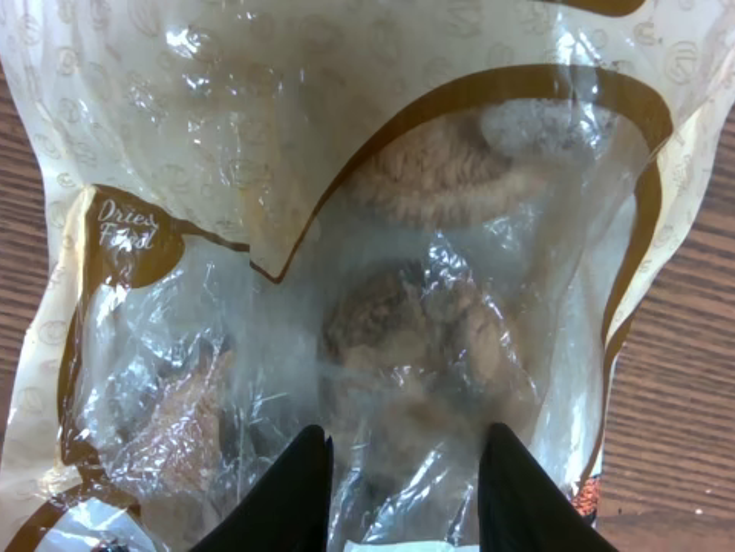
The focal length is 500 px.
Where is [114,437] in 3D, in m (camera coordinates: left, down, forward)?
(0.061, 0.039, 0.123)

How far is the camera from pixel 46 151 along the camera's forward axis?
0.11 m

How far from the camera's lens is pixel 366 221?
0.10m

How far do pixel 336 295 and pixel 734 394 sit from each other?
103mm

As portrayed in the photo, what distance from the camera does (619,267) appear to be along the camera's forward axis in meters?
0.11

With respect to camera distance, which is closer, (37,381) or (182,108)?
(182,108)

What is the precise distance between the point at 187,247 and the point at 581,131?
87 millimetres

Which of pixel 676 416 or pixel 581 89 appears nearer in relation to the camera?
pixel 581 89

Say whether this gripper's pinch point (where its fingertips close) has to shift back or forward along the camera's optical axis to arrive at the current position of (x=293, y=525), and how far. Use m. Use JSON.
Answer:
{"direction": "back", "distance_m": 0.020}

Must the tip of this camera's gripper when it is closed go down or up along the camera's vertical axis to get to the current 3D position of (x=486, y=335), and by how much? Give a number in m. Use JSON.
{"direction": "up", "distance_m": 0.021}

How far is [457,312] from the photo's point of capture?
106mm

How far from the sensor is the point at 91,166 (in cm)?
10.8

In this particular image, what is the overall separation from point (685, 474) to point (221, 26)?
155 mm

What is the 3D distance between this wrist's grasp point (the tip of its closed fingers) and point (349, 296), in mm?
33

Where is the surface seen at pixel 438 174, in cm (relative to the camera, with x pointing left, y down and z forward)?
(-1.4, -2.0, 9.9)

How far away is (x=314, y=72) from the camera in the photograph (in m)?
0.10

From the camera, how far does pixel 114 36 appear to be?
0.10 metres

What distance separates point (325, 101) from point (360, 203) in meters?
0.02

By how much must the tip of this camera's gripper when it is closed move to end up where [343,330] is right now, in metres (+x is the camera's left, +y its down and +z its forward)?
(0.010, -0.022, 0.014)

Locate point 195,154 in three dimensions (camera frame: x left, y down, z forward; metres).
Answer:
(0.036, -0.025, 0.105)

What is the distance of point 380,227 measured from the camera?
0.340ft

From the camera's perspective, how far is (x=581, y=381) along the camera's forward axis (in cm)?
11.7

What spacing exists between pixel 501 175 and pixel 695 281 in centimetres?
5.5

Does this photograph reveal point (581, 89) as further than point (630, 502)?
No

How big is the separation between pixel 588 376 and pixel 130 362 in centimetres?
10.8
